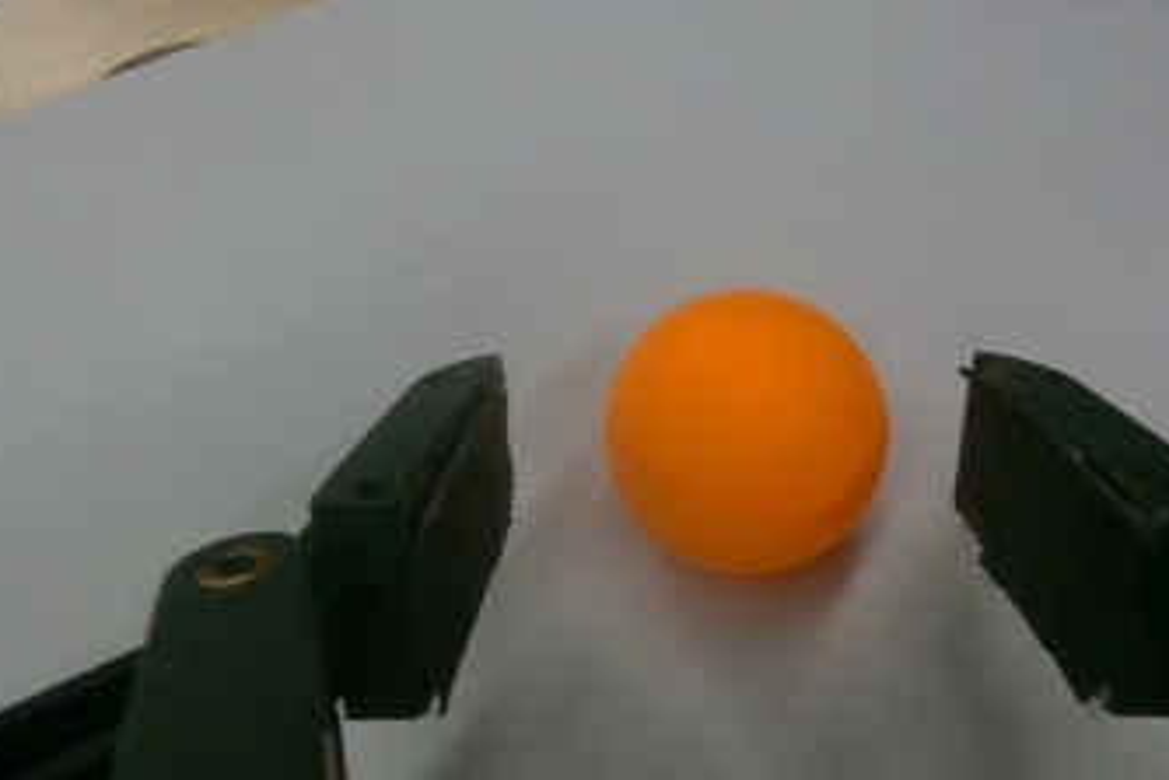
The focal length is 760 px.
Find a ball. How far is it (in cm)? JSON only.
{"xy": [743, 424], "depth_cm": 9.3}
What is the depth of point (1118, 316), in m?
0.154
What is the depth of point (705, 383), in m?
0.095
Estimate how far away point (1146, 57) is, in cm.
21.7
